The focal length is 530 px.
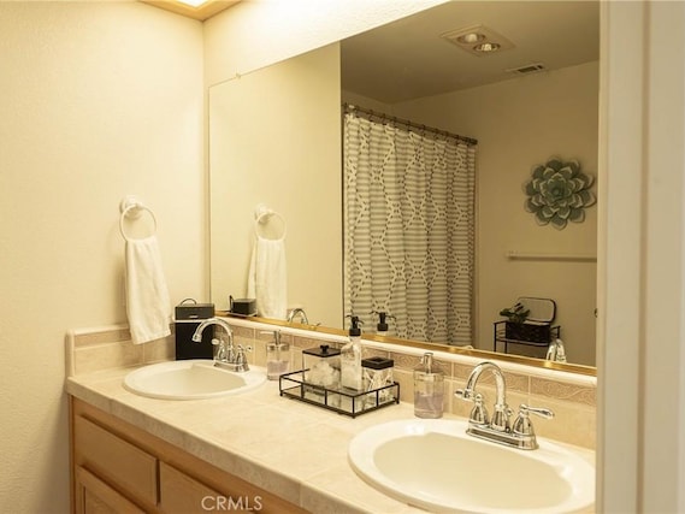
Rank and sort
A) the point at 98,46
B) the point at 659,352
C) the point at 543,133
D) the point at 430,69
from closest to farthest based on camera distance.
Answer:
the point at 659,352 < the point at 543,133 < the point at 430,69 < the point at 98,46

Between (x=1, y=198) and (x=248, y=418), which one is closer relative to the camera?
(x=248, y=418)

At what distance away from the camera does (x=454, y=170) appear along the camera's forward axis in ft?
4.71

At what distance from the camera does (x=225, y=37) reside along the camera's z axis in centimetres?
210

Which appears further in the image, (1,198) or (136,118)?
(136,118)

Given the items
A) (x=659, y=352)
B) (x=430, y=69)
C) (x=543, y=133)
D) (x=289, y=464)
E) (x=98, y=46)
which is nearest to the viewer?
(x=659, y=352)

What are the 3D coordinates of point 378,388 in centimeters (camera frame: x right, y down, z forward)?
(10, 36, 146)

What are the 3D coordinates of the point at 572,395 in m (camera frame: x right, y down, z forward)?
(0.51, 0.31, 1.19)

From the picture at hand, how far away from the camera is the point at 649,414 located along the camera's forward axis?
0.43 m

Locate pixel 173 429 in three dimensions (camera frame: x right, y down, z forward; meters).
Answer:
(-0.42, 0.43, 1.30)

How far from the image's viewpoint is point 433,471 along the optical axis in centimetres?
121

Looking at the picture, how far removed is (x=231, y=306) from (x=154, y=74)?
0.95 m

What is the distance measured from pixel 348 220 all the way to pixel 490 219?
19.5 inches

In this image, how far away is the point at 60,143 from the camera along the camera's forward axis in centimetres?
177

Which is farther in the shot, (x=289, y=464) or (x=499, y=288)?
(x=499, y=288)

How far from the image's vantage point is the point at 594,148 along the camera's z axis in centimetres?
120

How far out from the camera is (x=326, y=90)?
177 cm

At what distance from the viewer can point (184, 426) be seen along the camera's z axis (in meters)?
1.29

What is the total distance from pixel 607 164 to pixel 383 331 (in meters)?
1.18

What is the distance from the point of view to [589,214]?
3.93ft

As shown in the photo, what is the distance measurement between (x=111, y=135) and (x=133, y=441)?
3.53 feet

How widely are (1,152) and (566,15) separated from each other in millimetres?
1648

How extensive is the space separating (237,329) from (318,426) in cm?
82
